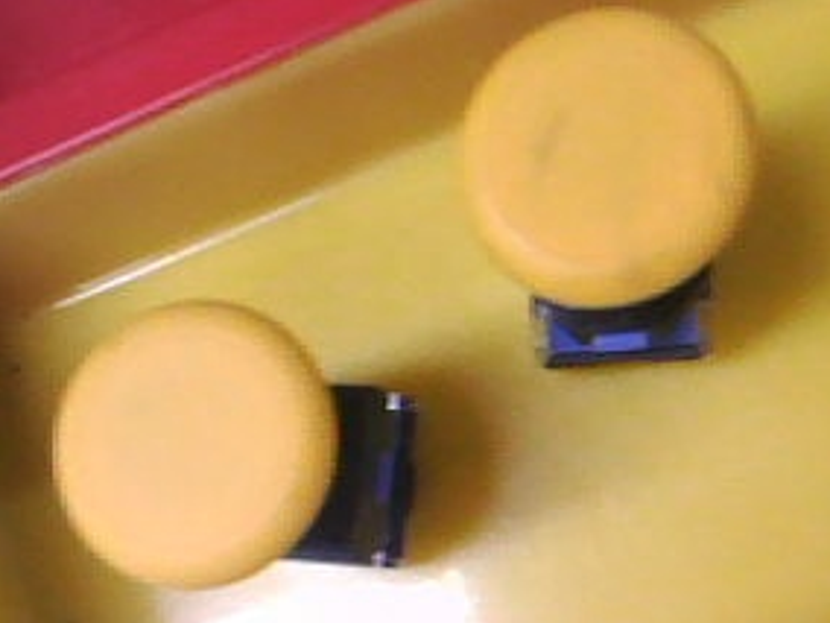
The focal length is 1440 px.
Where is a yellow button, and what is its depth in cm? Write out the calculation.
Location: (609, 133)
Edge pixels: (610, 10), (610, 305)
Apparent size = 305 - 10 = 295 px
Actual size ≈ 3.8 cm
Distance = focal length × actual size / apparent size = 1440 × 3.8 / 295 = 18.5 cm
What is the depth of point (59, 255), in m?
0.264
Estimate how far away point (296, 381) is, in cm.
18.9
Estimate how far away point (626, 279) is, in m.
0.183
